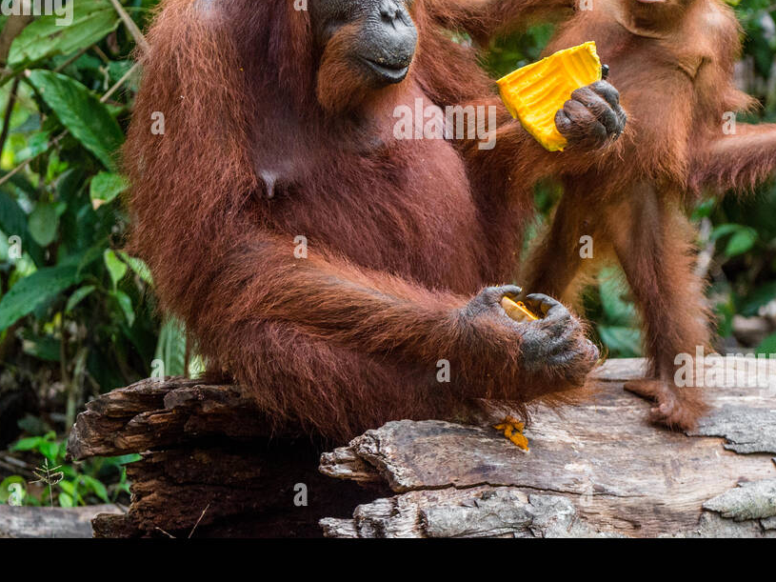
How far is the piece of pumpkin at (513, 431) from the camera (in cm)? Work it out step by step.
Edges: (494, 424), (528, 450)
Actual size ≈ 13.0 cm
Apparent size = √((528 − 494)² + (450 − 424)²) = 43 px
Focal length ≈ 1150 px
Depth = focal length × actual size ÷ apparent size = 1150 × 13.0 ÷ 43 = 347.7 cm
